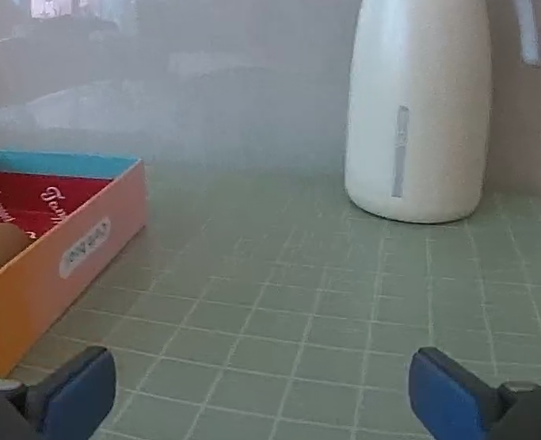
Between the spot at pixel (407, 154) and the spot at pixel (497, 170), the one closer to the camera is the spot at pixel (407, 154).
The depth of the spot at pixel (500, 125) exceeds that of the spot at pixel (139, 415) by 303 mm.
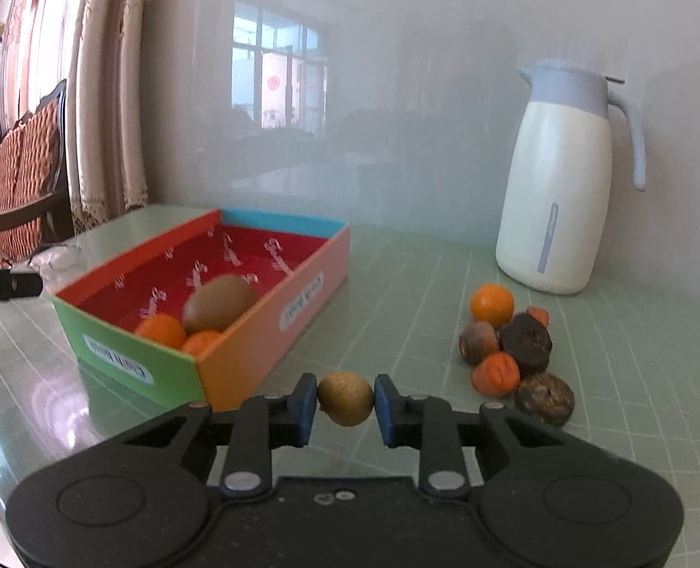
Between the spot at pixel (372, 260) and the spot at pixel (513, 449), the one closer to the camera is the spot at pixel (513, 449).
The depth of the spot at pixel (249, 204) exceeds that of the spot at pixel (255, 355) by 414 mm.
